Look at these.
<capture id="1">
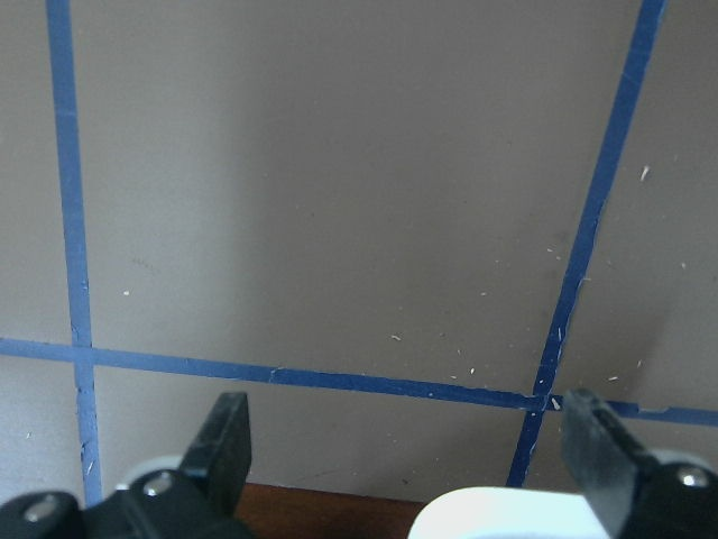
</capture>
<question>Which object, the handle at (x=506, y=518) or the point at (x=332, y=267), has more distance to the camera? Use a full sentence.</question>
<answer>Of the handle at (x=506, y=518) and the point at (x=332, y=267), the more remote from the camera is the point at (x=332, y=267).</answer>
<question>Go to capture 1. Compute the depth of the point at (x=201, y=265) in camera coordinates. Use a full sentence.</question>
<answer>The camera depth at the point at (x=201, y=265) is 9.9 inches.</answer>
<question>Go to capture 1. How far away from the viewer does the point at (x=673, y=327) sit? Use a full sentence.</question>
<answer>The picture puts the point at (x=673, y=327) at a depth of 10.3 inches.</answer>
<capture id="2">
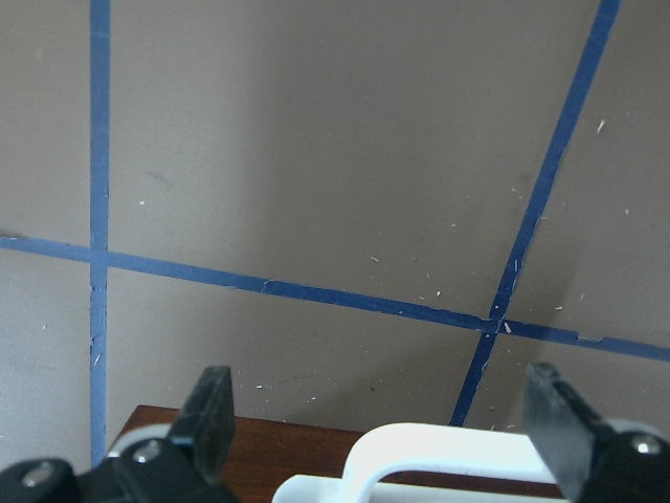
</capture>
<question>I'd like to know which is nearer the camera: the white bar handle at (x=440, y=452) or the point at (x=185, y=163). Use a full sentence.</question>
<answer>Between the white bar handle at (x=440, y=452) and the point at (x=185, y=163), the one more in the foreground is the white bar handle at (x=440, y=452).</answer>
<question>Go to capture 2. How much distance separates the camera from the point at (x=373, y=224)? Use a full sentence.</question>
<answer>The distance from the camera to the point at (x=373, y=224) comes out to 10.9 inches.</answer>
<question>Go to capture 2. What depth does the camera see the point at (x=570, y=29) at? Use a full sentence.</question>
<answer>The range from the camera to the point at (x=570, y=29) is 9.4 inches.</answer>
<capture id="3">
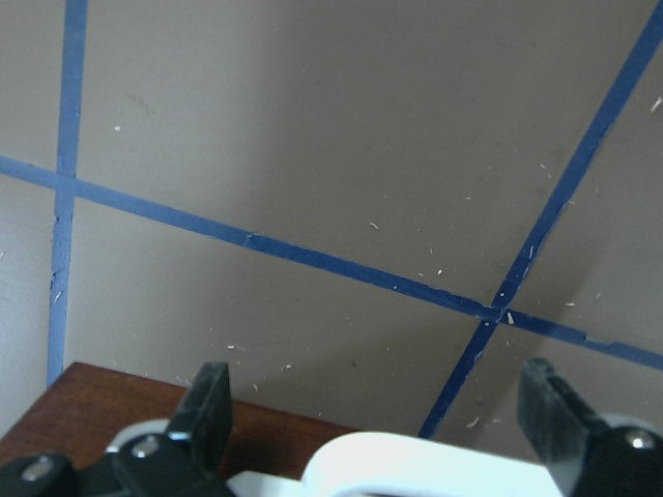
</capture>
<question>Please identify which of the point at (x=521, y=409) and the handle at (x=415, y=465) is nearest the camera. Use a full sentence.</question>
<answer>Depth-wise, of the point at (x=521, y=409) and the handle at (x=415, y=465), the nearer is the point at (x=521, y=409).</answer>
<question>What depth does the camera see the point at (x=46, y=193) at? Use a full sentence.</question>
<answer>Looking through the camera, the point at (x=46, y=193) is about 10.0 inches away.</answer>
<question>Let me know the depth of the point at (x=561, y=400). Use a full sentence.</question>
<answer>From where the picture was taken, the point at (x=561, y=400) is about 4.5 inches away.</answer>
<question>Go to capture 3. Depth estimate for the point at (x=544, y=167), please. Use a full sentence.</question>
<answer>The depth of the point at (x=544, y=167) is 9.1 inches.</answer>
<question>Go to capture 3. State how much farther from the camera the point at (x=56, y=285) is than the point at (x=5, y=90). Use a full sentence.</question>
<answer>Along the depth axis, the point at (x=56, y=285) lies beyond the point at (x=5, y=90) by 1.9 inches.</answer>
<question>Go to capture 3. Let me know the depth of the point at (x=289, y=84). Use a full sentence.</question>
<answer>The camera is separated from the point at (x=289, y=84) by 8.7 inches.</answer>
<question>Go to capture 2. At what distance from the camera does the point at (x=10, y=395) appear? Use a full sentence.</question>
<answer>The point at (x=10, y=395) sits 12.8 inches from the camera.</answer>
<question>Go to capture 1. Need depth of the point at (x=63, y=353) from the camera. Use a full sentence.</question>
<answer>From where the picture was taken, the point at (x=63, y=353) is about 10.6 inches away.</answer>
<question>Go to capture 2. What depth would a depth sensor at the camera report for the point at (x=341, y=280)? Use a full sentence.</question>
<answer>The distance from the camera to the point at (x=341, y=280) is 11.4 inches.</answer>
